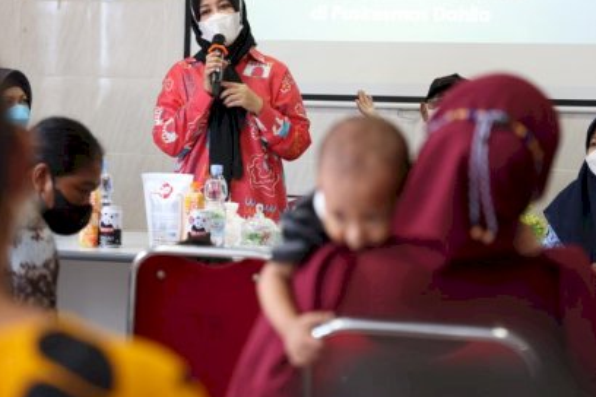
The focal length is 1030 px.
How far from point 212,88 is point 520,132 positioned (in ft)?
6.83

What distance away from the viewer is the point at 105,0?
16.2 feet

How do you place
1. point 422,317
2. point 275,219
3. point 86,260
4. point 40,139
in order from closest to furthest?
point 422,317
point 40,139
point 86,260
point 275,219

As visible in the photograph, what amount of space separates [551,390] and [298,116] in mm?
2511

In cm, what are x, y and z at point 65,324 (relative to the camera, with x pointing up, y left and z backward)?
(-9, 16, -70)

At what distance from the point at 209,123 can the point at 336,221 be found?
218 cm

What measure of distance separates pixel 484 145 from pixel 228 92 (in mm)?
2094

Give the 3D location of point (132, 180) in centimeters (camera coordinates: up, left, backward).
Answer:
(9, 80, -493)

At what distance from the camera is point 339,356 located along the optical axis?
1.27 meters

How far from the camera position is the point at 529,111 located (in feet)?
4.68

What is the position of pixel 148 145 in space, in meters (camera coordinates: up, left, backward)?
(0.25, 0.71, -4.91)

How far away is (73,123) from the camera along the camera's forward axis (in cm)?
235

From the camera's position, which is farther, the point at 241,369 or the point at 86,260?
the point at 86,260

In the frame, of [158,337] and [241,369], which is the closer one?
[241,369]

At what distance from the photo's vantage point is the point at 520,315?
135 centimetres

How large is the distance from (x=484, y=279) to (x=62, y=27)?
3.99 m

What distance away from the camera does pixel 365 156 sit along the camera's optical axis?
141 centimetres

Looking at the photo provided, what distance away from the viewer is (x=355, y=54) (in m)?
4.72

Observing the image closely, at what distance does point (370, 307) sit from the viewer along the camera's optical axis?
1.36 m

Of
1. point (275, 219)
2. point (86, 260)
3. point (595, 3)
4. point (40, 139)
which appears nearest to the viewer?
point (40, 139)

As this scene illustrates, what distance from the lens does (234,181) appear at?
358 cm

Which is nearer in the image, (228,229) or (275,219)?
(228,229)

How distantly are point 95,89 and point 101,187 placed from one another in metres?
2.11
